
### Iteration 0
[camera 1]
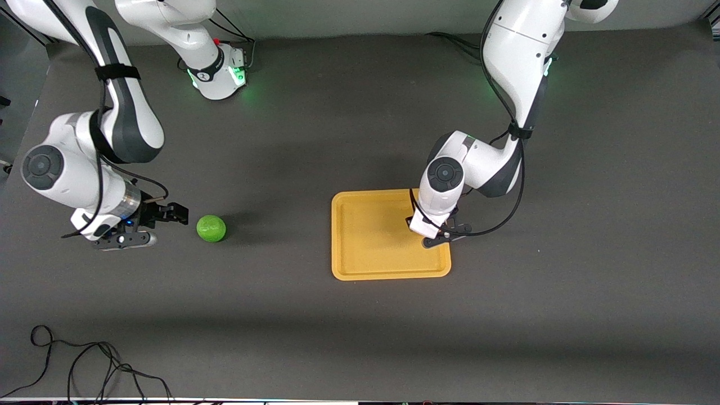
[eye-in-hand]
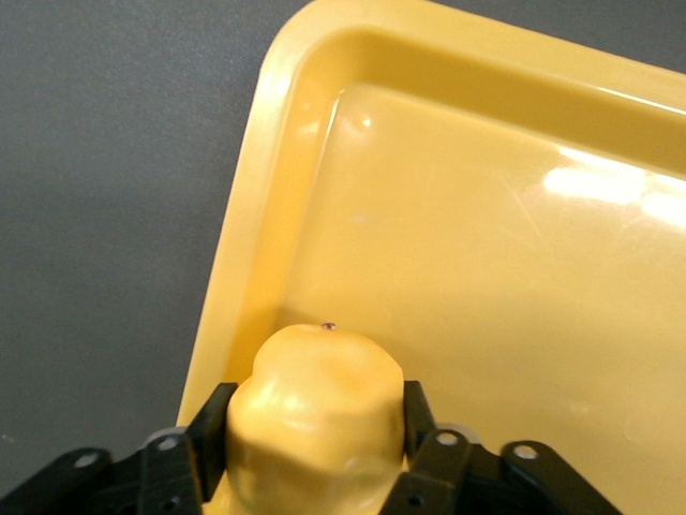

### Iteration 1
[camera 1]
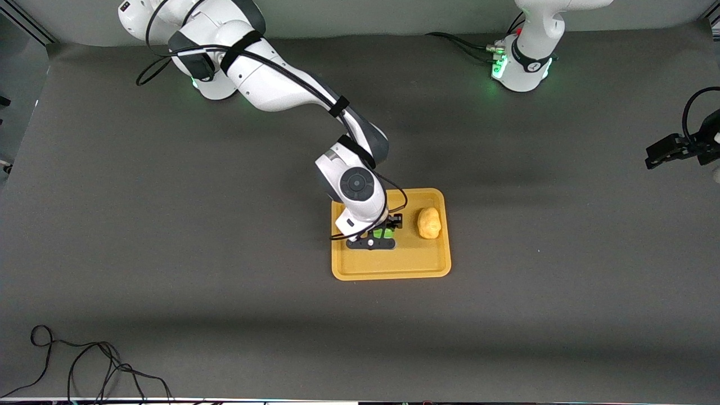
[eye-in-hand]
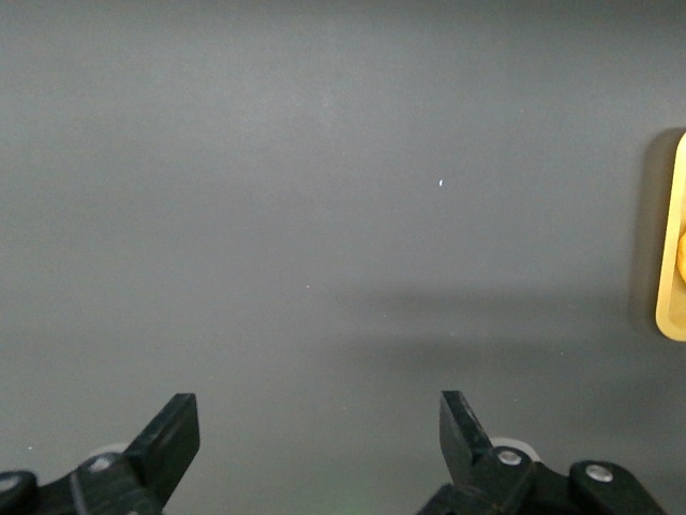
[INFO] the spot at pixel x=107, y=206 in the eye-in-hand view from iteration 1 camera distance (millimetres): 553
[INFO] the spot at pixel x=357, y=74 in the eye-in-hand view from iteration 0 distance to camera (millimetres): 164
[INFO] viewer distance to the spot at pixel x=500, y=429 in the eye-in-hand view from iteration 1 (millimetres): 573
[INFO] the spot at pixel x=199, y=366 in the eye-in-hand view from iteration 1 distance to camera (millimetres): 587
